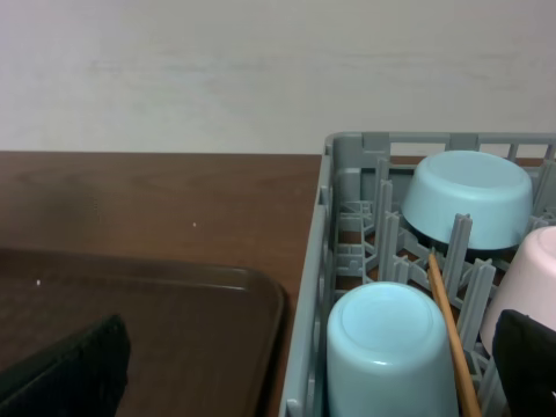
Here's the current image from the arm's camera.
According to the wrist camera, the light-blue cup seen at x=389, y=360 sits relative to the claw's center line at 2 inches down.
The side offset from the fingertips to the dark brown serving tray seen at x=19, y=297 works out to 10 inches to the left.
Horizontally, the light-blue cup seen at x=389, y=360 is offset from the gripper to the right.
The fingertips would draw level with the dark brown serving tray after a forward move of 8 inches.
